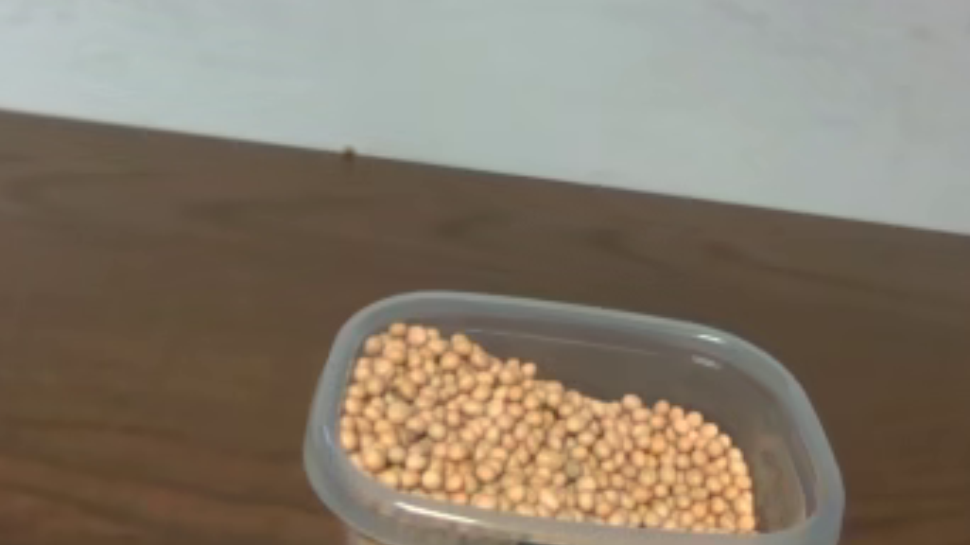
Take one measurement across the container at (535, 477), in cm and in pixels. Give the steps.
Real size: about 15.0 cm
Edge pixels: (303, 454), (840, 508)
Size in the image = sqrt((840 - 303)^2 + (508 - 454)^2) = 540 px
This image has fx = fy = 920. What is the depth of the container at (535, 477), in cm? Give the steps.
Depth = focal length * real size / size in the image = 920 * 15.0 / 540 = 25.6 cm
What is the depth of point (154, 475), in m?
0.33
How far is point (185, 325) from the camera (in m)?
0.42
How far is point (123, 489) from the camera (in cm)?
32.4
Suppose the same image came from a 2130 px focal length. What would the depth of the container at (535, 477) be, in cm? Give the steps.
Depth = focal length * real size / size in the image = 2130 * 15.0 / 540 = 59.2 cm
